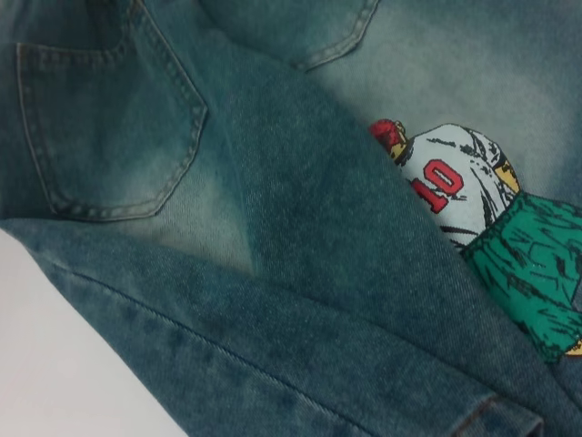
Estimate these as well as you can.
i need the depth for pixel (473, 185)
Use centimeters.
24.6
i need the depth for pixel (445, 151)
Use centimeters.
25.8
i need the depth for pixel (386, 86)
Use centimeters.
28.7
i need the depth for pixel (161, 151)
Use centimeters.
32.5
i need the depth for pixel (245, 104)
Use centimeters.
29.8
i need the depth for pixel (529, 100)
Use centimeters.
25.3
